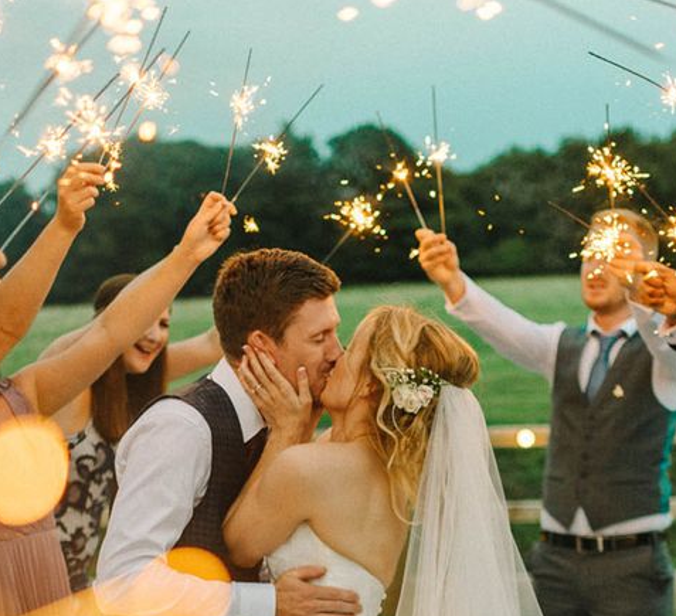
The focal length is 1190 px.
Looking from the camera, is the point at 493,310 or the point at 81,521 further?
the point at 493,310

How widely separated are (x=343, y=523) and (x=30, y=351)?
390 inches

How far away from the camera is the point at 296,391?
287 centimetres

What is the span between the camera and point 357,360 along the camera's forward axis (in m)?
2.93

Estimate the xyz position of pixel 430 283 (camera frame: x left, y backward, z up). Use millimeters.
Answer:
(-944, -12260, 245)

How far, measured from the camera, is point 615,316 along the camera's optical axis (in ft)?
13.8

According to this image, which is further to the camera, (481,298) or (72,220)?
(481,298)

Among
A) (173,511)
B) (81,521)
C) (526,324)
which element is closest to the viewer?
(173,511)

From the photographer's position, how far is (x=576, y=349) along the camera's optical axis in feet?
14.0

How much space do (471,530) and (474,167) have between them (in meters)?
6.53

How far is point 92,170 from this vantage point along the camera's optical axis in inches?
115

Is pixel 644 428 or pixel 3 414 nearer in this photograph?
pixel 3 414

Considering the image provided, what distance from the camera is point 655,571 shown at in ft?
12.6

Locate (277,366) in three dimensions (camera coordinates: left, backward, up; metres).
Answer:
(0.15, -2.93, -0.14)

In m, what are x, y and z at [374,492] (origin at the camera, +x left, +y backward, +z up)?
(-0.09, -2.83, -0.44)

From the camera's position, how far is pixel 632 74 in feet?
8.71

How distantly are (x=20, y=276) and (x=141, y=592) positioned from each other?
0.78 meters

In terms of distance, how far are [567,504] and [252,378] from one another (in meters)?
1.66

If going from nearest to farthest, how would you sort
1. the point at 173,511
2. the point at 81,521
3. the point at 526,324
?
1. the point at 173,511
2. the point at 81,521
3. the point at 526,324

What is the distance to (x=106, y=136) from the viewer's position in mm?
2941

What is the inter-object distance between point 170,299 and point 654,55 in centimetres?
141

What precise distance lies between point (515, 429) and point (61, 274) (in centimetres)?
554

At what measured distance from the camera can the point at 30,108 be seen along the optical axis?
8.02ft
